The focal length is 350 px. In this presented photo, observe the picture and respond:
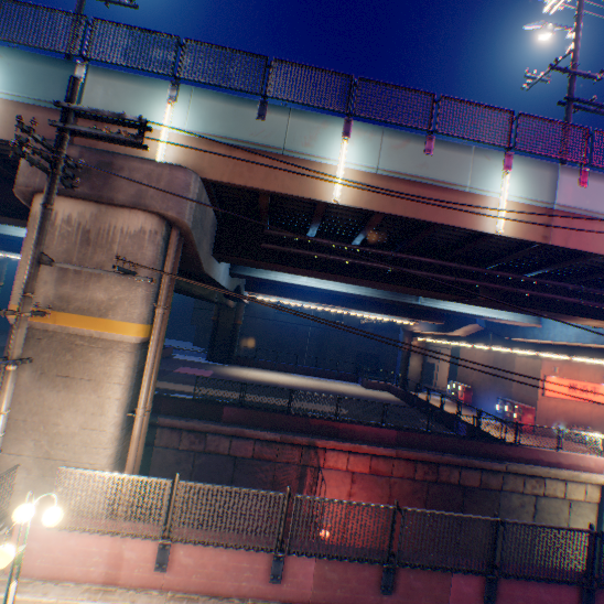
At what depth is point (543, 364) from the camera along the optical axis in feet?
92.1

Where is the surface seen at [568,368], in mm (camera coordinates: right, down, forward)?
(21288, 5304, 28233)

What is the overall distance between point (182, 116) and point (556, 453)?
78.4 ft

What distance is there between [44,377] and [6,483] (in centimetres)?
256

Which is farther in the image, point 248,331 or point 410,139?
point 248,331

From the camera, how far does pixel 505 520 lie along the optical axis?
25.2ft

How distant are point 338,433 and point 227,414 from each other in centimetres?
580

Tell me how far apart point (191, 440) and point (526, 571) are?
14237mm

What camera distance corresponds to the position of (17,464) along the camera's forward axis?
8.35m

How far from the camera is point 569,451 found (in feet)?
64.0

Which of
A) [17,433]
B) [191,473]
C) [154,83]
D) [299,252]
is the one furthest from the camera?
[191,473]

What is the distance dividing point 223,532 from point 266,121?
33.6ft

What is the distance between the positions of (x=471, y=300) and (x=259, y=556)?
11.9 meters

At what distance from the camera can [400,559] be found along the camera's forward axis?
7.46m

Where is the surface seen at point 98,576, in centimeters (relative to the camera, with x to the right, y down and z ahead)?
(-404, 545, 708)

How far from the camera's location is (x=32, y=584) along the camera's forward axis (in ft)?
22.3

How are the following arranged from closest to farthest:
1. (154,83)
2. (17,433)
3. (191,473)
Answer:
(17,433) → (154,83) → (191,473)

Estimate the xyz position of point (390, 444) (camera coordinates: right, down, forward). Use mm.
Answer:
(4645, 7459, 18574)

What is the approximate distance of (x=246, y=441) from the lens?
17.7 m

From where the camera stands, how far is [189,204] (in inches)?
364

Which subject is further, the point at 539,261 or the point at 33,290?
the point at 539,261

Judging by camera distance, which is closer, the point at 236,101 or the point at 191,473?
the point at 236,101

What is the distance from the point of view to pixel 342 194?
401 inches
